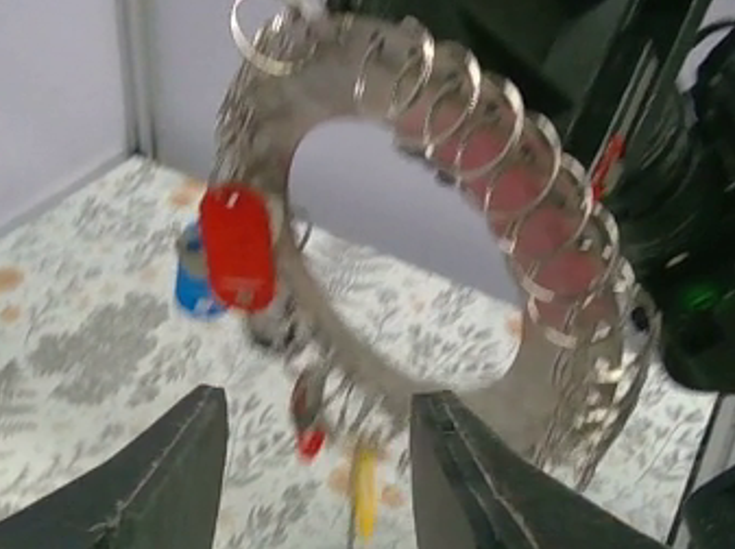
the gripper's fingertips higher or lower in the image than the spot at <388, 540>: Higher.
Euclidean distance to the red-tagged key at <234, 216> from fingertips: 8.8 centimeters.
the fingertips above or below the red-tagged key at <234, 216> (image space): Below.
